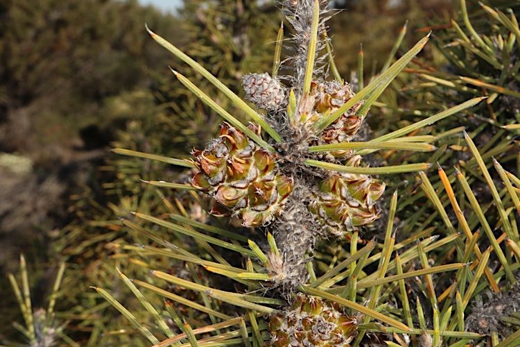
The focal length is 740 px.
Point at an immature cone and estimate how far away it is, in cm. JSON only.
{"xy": [241, 178], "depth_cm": 17.2}
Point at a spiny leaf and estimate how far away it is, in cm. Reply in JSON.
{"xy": [215, 84], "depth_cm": 16.5}
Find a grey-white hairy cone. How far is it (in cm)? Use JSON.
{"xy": [264, 91], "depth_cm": 17.7}
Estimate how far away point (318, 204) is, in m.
0.18
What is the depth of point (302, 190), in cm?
18.2
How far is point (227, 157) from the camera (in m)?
0.17
